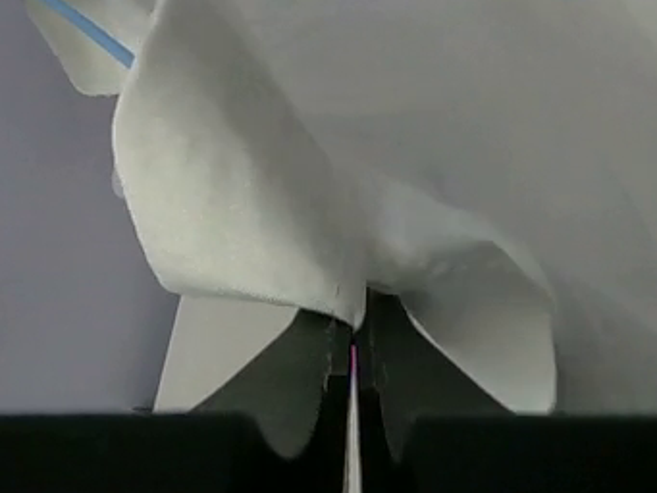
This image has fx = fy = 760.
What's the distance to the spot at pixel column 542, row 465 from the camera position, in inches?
1.3 inches
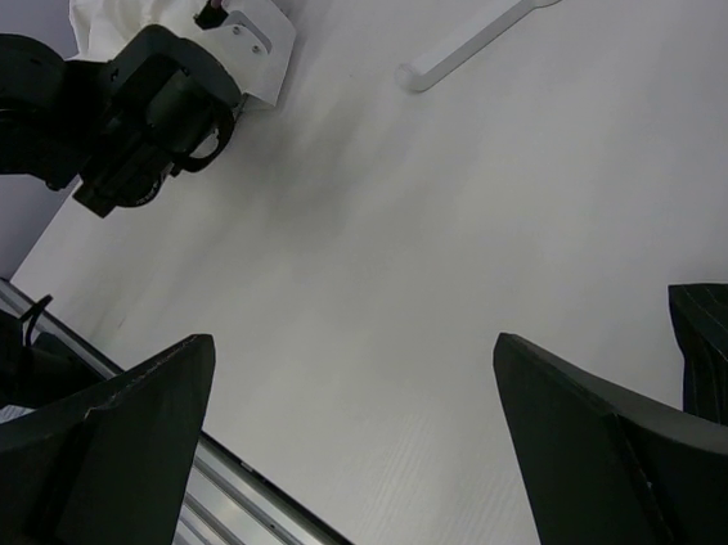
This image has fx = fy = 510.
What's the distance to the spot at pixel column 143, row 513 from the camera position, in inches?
3.9 inches
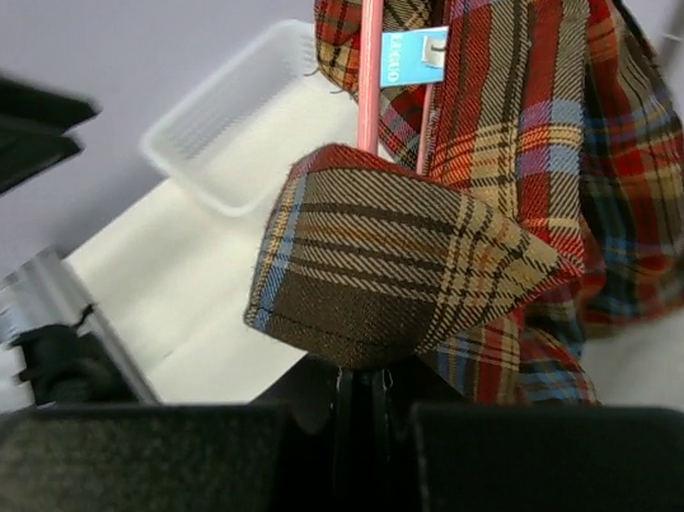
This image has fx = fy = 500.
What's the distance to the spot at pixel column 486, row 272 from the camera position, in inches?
3.9 inches
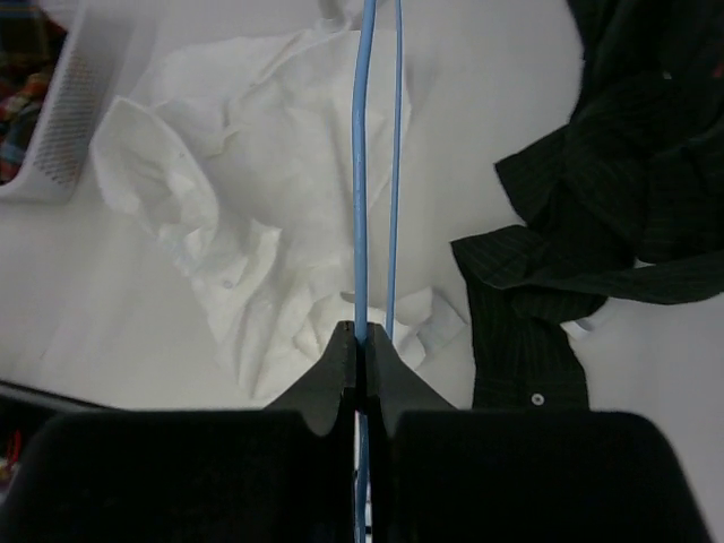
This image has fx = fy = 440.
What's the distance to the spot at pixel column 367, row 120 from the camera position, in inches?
23.4 inches
